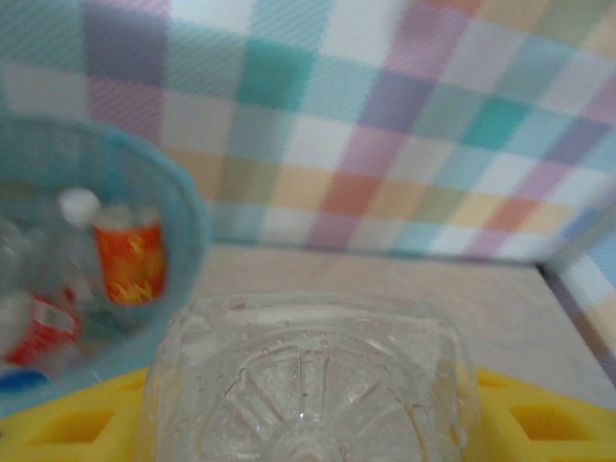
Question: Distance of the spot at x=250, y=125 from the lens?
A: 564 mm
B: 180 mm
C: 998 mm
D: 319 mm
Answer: A

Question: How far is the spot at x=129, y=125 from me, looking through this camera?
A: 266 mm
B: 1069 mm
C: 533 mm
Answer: C

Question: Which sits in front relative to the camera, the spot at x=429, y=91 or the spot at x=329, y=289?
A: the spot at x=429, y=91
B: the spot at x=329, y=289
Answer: A

